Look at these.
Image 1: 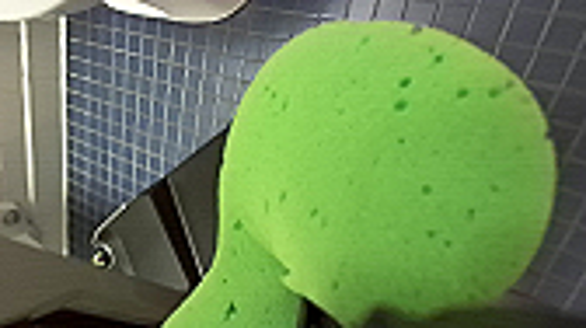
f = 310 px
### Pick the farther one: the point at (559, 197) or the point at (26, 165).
point at (26, 165)

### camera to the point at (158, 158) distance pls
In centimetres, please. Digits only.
87.1

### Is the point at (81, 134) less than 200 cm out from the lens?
yes

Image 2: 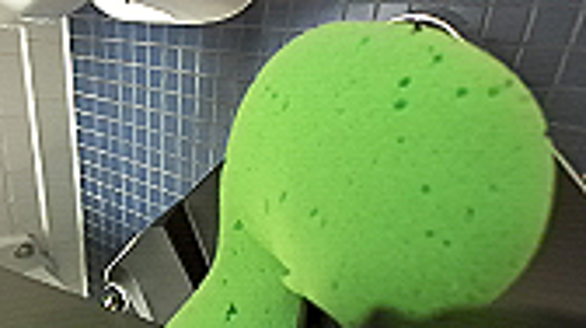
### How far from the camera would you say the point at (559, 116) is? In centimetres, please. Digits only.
42.1

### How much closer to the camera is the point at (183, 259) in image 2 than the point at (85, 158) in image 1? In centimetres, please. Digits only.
58.4

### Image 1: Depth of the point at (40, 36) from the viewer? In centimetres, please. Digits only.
89.2

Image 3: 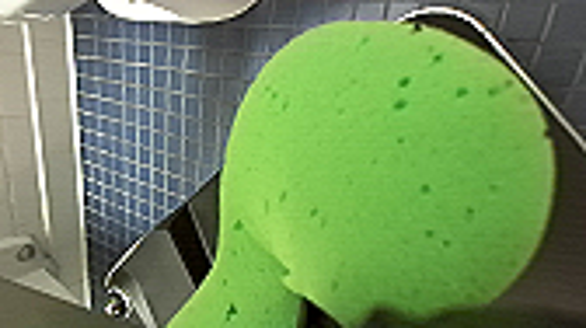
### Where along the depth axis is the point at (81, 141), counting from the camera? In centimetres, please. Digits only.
95.1

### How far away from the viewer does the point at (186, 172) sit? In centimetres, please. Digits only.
76.2

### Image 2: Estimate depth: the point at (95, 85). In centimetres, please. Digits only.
86.5

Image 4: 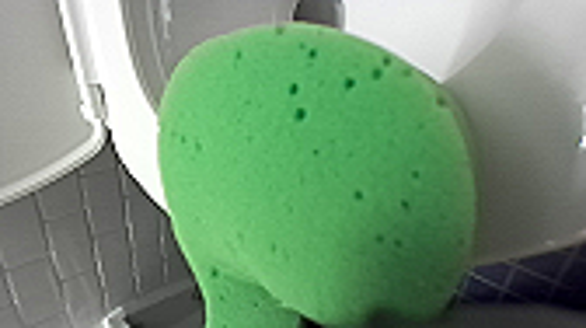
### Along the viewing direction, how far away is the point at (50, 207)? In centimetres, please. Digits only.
63.0

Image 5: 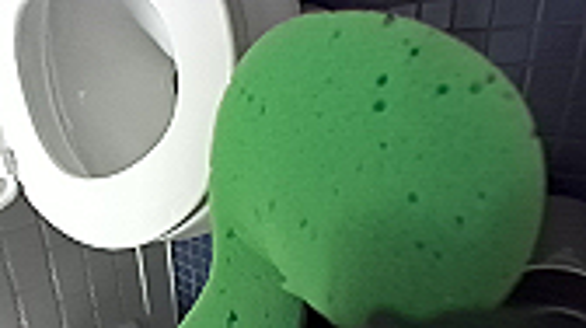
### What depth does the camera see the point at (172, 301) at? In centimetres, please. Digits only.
114.3

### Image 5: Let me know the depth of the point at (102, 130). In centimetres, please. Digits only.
46.9

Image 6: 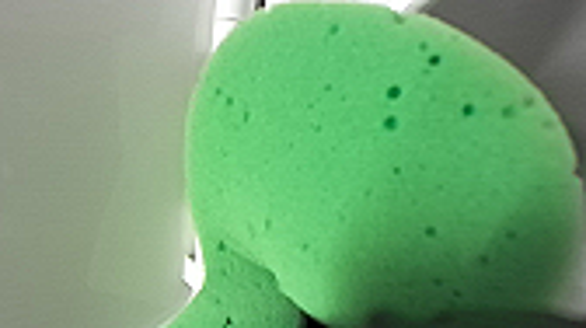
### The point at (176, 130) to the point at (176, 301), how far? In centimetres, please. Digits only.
12.2

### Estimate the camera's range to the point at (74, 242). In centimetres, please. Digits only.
16.8

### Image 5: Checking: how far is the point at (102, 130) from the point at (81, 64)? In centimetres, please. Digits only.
10.3

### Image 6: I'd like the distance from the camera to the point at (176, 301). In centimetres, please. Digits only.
21.5

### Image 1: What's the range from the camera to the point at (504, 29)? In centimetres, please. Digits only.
49.2

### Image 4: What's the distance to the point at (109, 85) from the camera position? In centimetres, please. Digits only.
32.6

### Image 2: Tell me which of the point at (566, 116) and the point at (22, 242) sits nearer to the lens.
point at (566, 116)

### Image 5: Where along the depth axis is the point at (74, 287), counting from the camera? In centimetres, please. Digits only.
84.9

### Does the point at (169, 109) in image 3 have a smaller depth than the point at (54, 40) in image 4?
no

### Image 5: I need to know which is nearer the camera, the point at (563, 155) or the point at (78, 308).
point at (563, 155)

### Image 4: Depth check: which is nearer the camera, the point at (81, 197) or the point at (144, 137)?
point at (144, 137)

